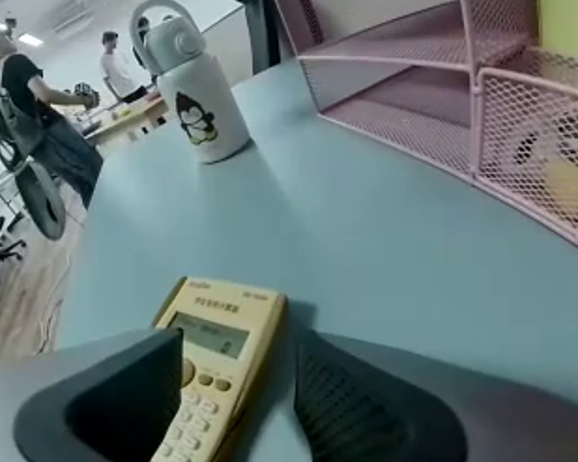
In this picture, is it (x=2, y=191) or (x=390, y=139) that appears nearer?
(x=390, y=139)

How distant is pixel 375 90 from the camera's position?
1.145 feet

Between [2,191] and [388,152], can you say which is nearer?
[388,152]

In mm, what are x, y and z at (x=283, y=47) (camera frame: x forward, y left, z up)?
(819, 1, 606)

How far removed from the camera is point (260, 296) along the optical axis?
15.4 cm

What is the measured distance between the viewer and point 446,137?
229mm

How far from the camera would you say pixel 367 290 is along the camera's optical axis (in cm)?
15.9

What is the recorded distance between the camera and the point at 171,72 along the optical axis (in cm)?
27.2

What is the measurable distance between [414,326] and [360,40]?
286mm

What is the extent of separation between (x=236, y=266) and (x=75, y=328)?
0.16 meters

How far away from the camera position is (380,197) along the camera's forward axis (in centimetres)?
20.9

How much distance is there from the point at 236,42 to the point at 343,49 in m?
1.43

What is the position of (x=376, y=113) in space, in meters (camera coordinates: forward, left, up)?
(0.304, -0.104, 0.132)

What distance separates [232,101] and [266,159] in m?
0.10

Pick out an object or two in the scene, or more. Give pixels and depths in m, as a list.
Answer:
- calculator [223, 332]: 0.144 m

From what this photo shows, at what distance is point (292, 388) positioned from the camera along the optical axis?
0.13 meters

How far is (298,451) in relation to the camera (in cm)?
10.8

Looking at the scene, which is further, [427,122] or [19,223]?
[19,223]
